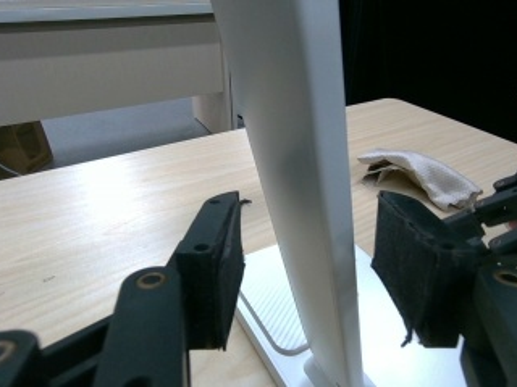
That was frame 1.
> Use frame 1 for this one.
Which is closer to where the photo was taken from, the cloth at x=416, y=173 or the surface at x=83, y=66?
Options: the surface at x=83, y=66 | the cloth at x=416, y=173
the cloth at x=416, y=173
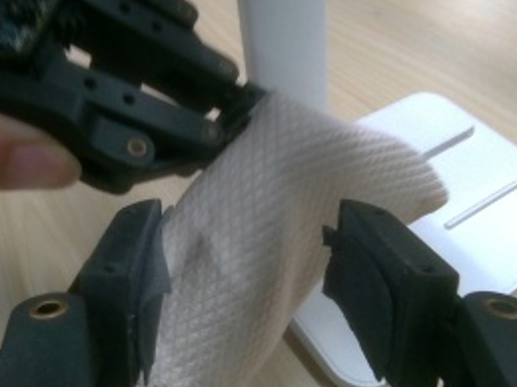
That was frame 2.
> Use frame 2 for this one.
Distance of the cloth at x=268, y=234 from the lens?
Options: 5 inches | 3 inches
5 inches
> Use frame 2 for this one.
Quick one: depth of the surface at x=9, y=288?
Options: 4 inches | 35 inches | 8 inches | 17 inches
8 inches
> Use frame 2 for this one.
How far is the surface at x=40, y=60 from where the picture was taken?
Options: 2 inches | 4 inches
4 inches
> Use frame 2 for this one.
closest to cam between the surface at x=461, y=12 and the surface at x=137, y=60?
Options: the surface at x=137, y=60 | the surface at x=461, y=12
the surface at x=137, y=60
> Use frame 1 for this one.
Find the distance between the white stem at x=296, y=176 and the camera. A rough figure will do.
4 inches.
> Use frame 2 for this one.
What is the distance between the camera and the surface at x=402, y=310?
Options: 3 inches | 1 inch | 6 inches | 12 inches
3 inches
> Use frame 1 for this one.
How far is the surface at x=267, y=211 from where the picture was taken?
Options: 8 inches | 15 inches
15 inches
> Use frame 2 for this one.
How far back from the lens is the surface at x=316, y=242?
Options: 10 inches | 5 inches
5 inches
